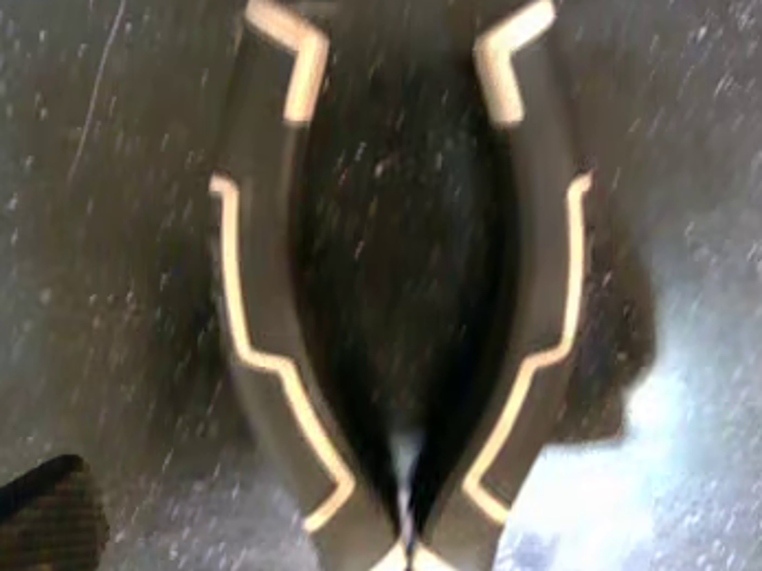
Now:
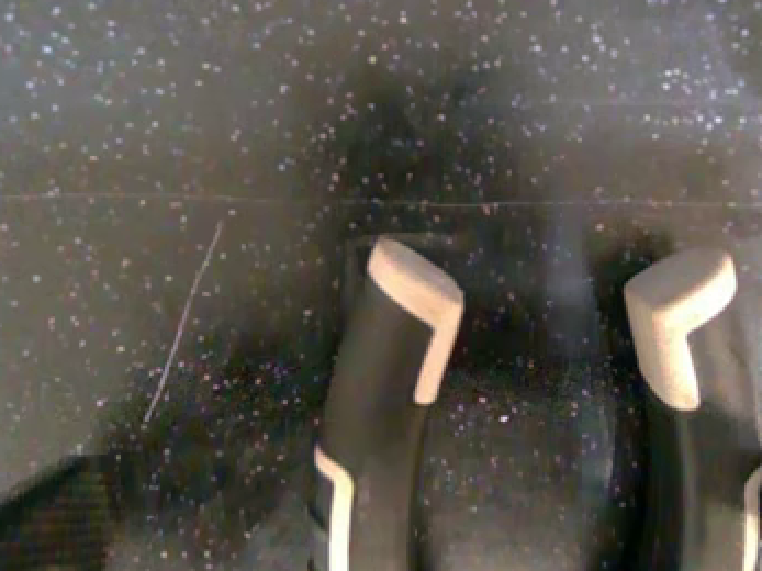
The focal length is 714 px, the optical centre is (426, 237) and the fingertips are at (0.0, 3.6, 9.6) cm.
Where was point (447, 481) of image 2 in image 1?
[333, 226]
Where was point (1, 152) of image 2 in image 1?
out of view
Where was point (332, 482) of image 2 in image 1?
[221, 194]
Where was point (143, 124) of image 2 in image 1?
out of view
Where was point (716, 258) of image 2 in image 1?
out of view
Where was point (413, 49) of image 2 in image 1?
out of view
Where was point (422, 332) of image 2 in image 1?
[288, 56]
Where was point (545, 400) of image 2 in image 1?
[415, 153]
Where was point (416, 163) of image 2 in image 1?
out of view
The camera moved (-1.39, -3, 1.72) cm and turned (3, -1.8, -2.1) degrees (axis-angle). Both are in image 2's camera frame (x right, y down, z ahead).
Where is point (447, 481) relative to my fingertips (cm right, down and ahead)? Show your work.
Match in image 1: (333, 226)
Lens distortion: small
With the camera's turn undone = (333, 226) rotated by (-3, 1.8, 2.1) degrees = (355, 260)
Shift in y = 260 − 481 = -221 px
Pixels from centre = 260 − 237 = 23 px
Depth = (focal length × move down − pixels from centre × move ahead) / shift = (714 × (-3) − 23 × 1.72) / (-221) = (-2142 − 39.56) / (-221) = -2181.56 / (-221) = 9.9 cm
Right of the camera = (x − centre x) × depth / focal length = (447 − 426) × 9.9 / 714 = 0.3 cm
Down from the camera = (y − centre y) × depth / focal length = (481 − 237) × 9.9 / 714 = 3.4 cm
Offset = (right, down, depth) − fingertips = (0.3, 3.4, 9.9) − (0.0, 3.6, 9.6) = (0.3, -0.2, 0.3) cm
Would the fingertips close on that exact spot? yes
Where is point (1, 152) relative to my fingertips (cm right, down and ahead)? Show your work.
Match in image 1: out of view, so can't triangulate
Depth by eye ≈ 8.9 cm
Right of the camera = (x − centre x) × depth / focal length = (1 − 426) × 8.9 / 714 = -5.3 cm
Down from the camera = (y − centre y) × depth / focal length = (152 − 237) × 8.9 / 714 = -1.1 cm
Offset = (right, down, depth) − fingertips = (-5.3, -1.1, 8.9) − (0.0, 3.6, 9.6) = (-5.3, -4.7, -0.7) cm
Would the fingertips close on that exact spot? no
